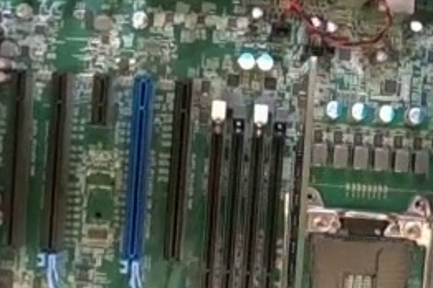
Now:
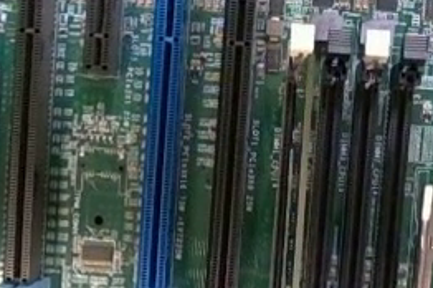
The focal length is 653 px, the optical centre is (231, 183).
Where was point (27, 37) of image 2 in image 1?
[57, 105]
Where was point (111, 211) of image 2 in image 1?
[106, 208]
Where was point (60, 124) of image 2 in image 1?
[75, 156]
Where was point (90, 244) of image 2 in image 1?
[93, 228]
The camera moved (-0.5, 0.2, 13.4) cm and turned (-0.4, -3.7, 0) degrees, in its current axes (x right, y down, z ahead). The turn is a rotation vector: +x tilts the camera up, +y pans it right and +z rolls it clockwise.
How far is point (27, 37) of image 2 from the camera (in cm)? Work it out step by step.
Same point in image 1: (57, 105)
Lens distortion: small
With the camera's turn undone = (57, 105) rotated by (0.4, 3.7, 0) degrees = (101, 102)
Shift in x = 101 - 27 = 74 px
Pixels from centre = 101 - 231 = -130 px
Depth = (focal length · move right - pixels from centre · move ahead) / shift = (653 · (-0.5) - (-130) · 13.4) / 74 = (-326.5 - (-1742)) / 74 = 1415.5 / 74 = 19.1 cm
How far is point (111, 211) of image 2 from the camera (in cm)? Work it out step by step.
Same point in image 1: (106, 208)
Lens distortion: small
With the camera's turn undone = (106, 208) rotated by (0.4, 3.7, 0) degrees = (149, 203)
Shift in x = 149 - 111 = 38 px
Pixels from centre = 149 - 231 = -82 px
Depth = (focal length · move right - pixels from centre · move ahead) / shift = (653 · (-0.5) - (-82) · 13.4) / 38 = (-326.5 - (-1098.8)) / 38 = 772.3 / 38 = 20.3 cm
